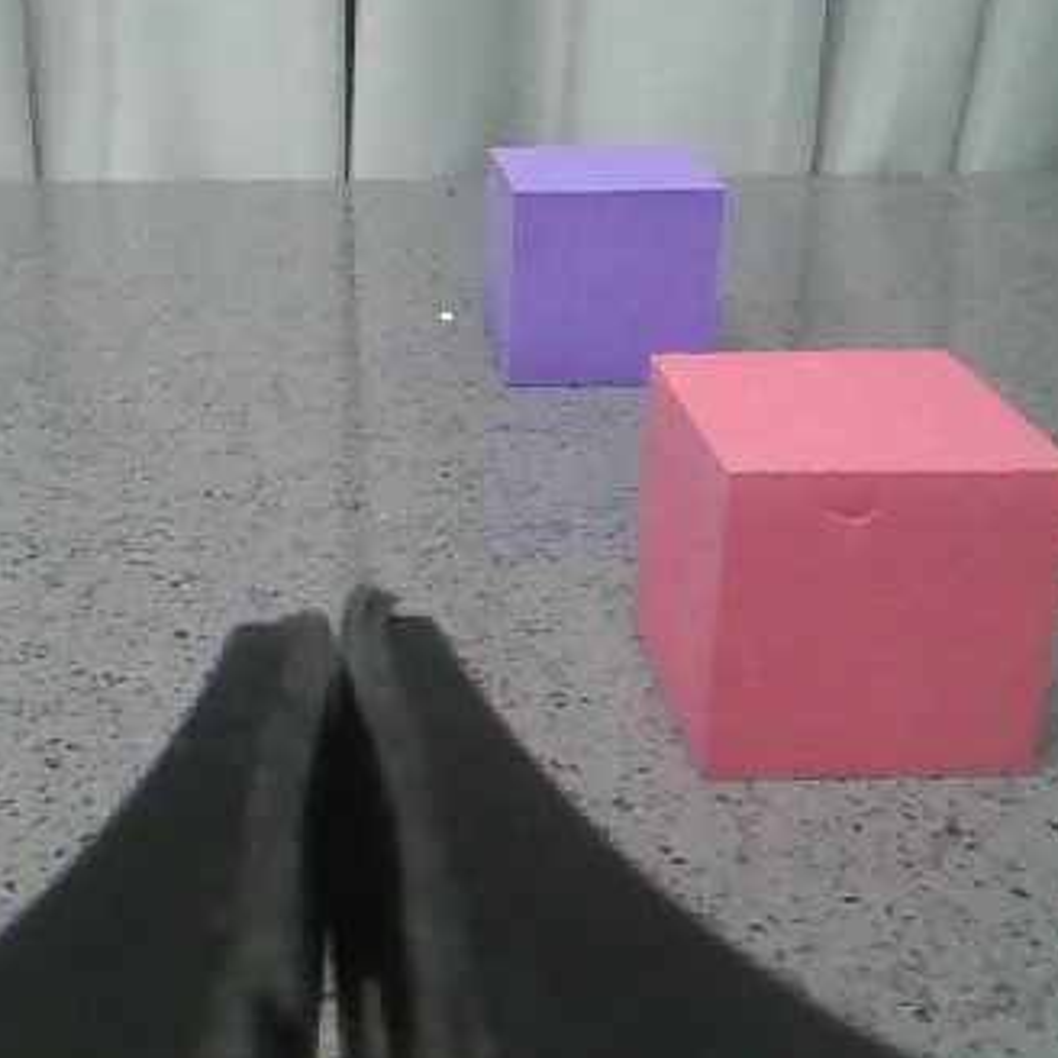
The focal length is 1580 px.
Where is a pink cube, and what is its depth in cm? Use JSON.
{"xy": [856, 517], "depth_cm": 26.6}
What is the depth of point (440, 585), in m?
0.352
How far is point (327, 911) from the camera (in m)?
0.100
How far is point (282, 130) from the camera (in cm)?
71.3
